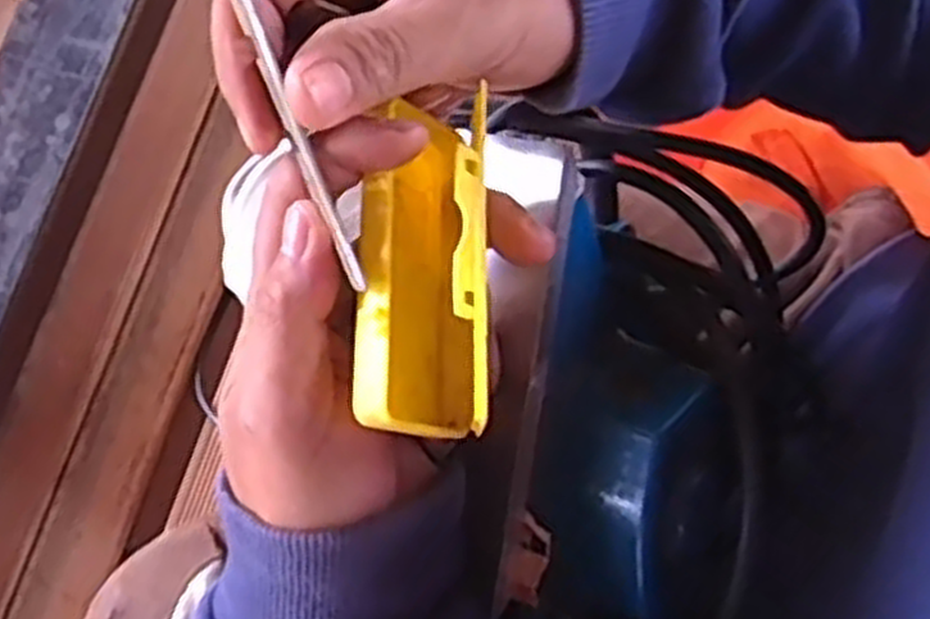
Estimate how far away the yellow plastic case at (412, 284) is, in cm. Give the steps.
Endpoints: (418, 107), (418, 437)
True span ≈ 8.9 cm
Span in the image = 437 − 107 = 330 px
Focal length ≈ 1000 px
Distance = focal length × true span ÷ span in the image = 1000 × 8.9 ÷ 330 = 27.0 cm
